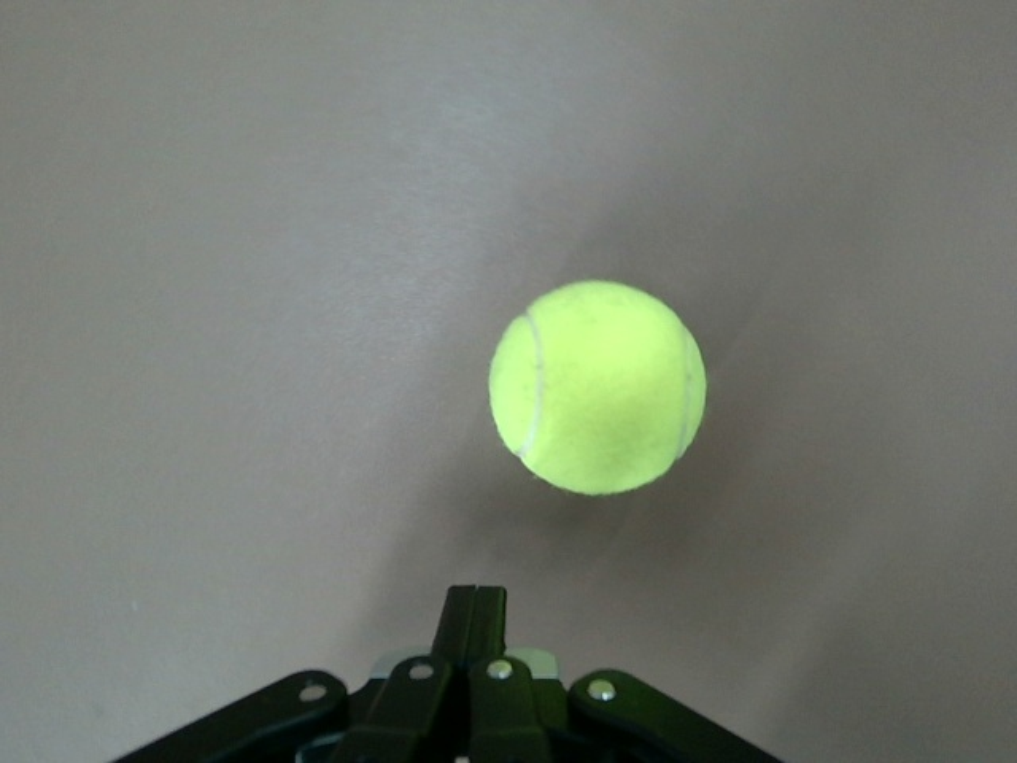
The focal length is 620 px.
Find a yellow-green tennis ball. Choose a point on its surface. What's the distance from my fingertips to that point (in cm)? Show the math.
Where the fingertips would meet: pixel (474, 621), depth ≈ 16.4 cm
Yellow-green tennis ball: pixel (598, 374), depth ≈ 15.5 cm
Forward = object depth - fingertip depth = 15.5 - 16.4 = -0.9 cm
Right of the fingertips ≈ 3.2 cm
Down from the fingertips ≈ -6.6 cm
Distance = √(forward² + right² + down²) = √((-0.9)² + 3.2² + (-6.6)²) = 7.4 cm
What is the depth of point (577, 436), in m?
0.158
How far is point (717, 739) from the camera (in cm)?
9.6
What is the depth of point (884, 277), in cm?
20.0
